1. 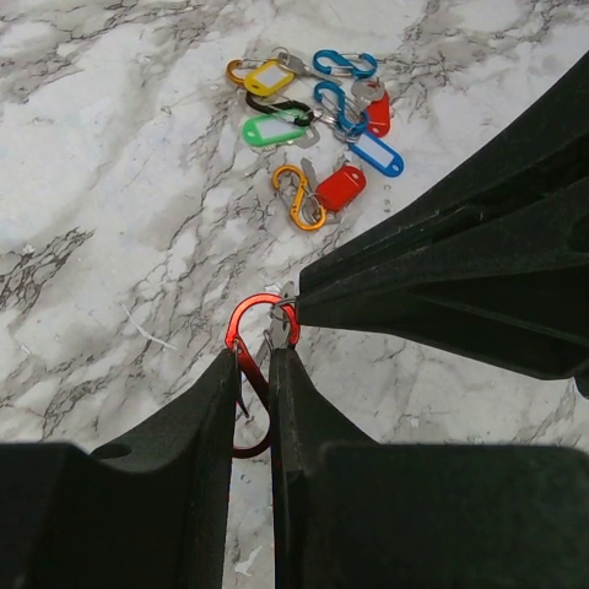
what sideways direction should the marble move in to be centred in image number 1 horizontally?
right

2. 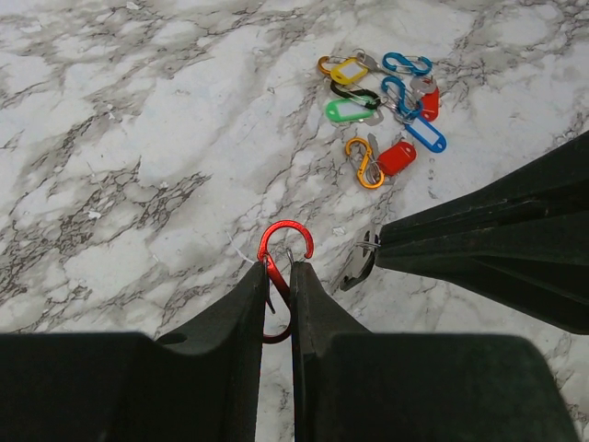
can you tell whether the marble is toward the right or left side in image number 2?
left

